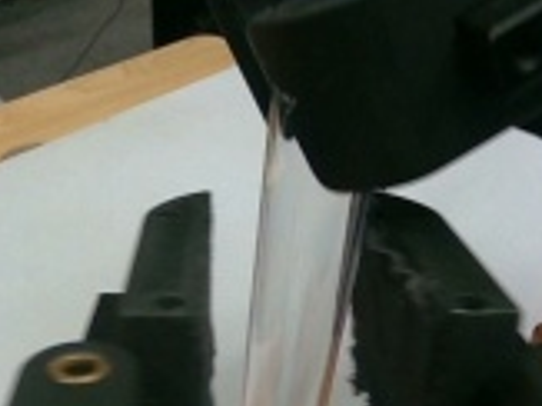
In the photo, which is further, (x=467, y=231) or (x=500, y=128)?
(x=467, y=231)

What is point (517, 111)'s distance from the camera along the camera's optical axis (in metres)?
0.09

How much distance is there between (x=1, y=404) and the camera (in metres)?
0.28

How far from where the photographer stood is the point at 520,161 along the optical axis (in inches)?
18.93

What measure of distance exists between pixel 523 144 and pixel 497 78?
1.467 feet

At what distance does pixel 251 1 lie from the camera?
0.299 ft

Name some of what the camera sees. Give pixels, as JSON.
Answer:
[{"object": "clear test tube", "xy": [297, 331]}]

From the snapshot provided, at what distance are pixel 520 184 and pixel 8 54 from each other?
72.61 inches

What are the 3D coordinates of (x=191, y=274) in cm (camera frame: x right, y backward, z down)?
(-1.0, -8.6, 0.9)

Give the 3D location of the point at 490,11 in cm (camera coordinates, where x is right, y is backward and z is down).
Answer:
(2.2, -7.6, -2.0)

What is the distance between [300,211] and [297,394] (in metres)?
0.02

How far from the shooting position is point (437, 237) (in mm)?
89

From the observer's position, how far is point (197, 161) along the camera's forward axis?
45.1 cm

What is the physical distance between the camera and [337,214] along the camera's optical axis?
3.65 inches

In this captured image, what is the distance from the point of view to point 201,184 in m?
0.43

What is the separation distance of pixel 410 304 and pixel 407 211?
0.071 feet

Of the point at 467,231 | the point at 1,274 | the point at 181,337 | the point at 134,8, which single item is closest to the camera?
the point at 181,337

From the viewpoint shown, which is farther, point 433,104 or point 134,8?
point 134,8
